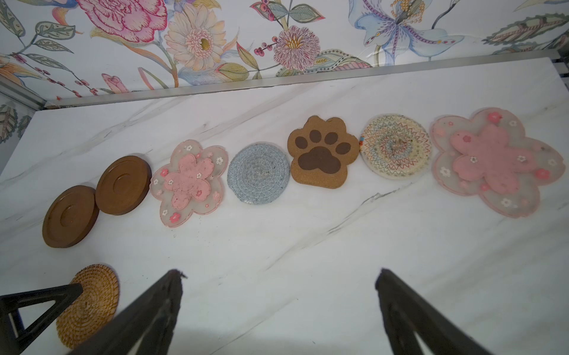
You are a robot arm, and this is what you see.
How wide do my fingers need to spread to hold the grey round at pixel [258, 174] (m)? 0.11 metres
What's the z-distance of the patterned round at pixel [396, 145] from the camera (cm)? 31 centimetres
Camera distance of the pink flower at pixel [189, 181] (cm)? 36 centimetres
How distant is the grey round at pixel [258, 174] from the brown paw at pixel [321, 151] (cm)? 11 centimetres
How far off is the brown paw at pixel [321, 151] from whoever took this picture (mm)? 330 millimetres
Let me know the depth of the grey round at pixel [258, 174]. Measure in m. 0.34 metres
